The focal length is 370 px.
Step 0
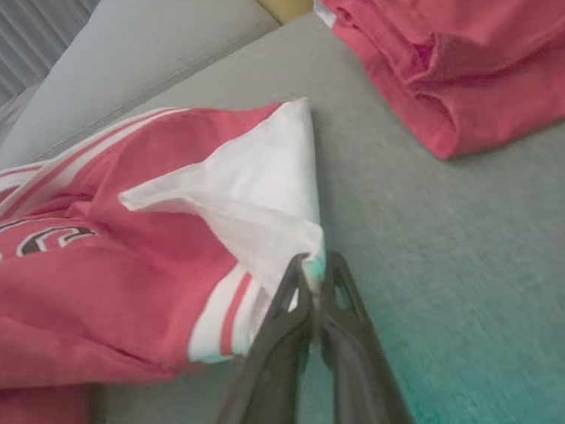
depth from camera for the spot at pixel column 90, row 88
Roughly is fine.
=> about 632 millimetres
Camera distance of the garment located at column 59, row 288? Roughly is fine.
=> about 136 millimetres
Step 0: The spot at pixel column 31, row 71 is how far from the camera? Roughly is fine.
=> about 3394 millimetres
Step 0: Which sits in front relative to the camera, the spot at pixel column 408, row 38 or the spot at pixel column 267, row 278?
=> the spot at pixel column 267, row 278
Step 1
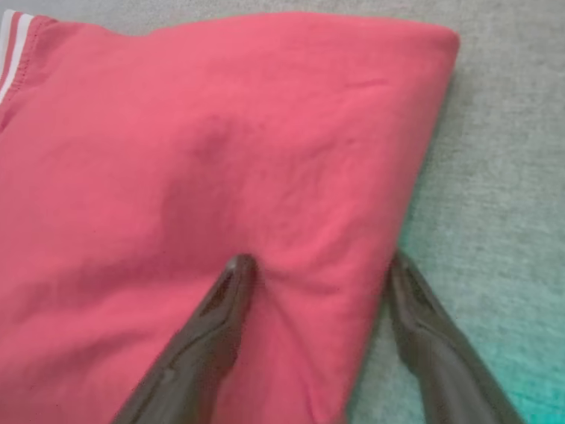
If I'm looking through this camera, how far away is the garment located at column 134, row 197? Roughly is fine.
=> about 115 millimetres
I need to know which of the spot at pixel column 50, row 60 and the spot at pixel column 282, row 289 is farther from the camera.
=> the spot at pixel column 50, row 60
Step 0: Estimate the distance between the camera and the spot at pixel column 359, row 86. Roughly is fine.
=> about 216 millimetres
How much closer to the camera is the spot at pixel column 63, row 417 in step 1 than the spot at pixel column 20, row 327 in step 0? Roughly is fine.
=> 22 millimetres
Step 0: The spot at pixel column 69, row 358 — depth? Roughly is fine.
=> about 121 millimetres
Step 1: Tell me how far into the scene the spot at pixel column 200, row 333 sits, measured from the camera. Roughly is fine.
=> about 80 millimetres
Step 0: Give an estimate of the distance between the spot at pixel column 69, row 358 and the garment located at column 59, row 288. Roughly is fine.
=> about 27 millimetres
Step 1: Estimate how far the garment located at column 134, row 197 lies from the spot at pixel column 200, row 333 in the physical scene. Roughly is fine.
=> about 54 millimetres
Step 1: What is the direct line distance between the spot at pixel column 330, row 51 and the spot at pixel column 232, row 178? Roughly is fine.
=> about 49 millimetres
